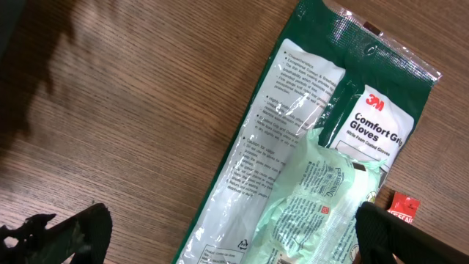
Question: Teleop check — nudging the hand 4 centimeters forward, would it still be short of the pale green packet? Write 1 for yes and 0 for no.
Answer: 1

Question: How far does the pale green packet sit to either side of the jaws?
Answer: For the fingers to line up with the pale green packet, the hand should shift 5.8 centimeters right.

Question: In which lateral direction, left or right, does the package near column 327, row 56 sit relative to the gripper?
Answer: Compared with the jaws, the package near column 327, row 56 is off to the right.

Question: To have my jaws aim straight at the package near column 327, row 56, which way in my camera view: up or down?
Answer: In the wrist camera frame, the gripper points at the package near column 327, row 56 by going up.

